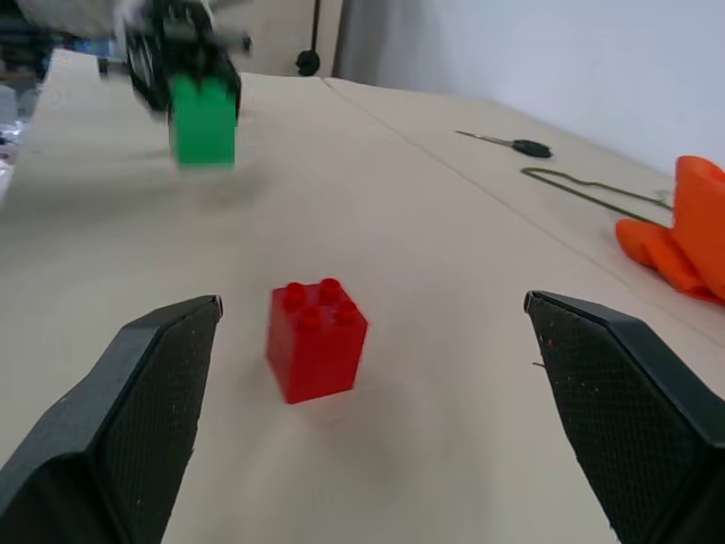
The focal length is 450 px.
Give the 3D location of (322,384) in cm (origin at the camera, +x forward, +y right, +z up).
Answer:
(18.3, -1.4, -4.6)

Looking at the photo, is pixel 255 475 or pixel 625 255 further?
pixel 625 255

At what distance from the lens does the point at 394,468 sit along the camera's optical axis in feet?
0.532

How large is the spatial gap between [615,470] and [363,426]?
11.6cm

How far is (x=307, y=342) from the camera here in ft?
0.547

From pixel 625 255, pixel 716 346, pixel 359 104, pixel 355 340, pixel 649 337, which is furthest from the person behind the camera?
pixel 359 104

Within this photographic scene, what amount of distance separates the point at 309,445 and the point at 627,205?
47.1 centimetres

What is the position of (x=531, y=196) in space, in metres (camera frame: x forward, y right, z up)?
(0.456, 0.180, 0.076)

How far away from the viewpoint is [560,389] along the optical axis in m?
0.090

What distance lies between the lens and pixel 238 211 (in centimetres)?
31.1

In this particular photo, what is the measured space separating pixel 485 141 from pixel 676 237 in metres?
0.331

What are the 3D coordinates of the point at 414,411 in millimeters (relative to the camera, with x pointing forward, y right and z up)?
(187, 24, -59)

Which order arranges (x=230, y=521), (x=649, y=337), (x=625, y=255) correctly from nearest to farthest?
(x=649, y=337) → (x=230, y=521) → (x=625, y=255)

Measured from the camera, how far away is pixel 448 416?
18.7cm

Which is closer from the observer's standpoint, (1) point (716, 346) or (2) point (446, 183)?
(1) point (716, 346)

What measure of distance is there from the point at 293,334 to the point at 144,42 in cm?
21.4

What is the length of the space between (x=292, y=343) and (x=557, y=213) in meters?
0.348

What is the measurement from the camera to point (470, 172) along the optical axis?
488 millimetres

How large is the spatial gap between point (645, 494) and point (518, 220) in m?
0.352

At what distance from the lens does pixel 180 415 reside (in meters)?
0.079

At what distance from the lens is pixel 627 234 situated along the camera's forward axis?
362 mm

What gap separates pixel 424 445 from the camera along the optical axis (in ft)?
0.566

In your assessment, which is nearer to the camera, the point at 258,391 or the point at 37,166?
the point at 258,391
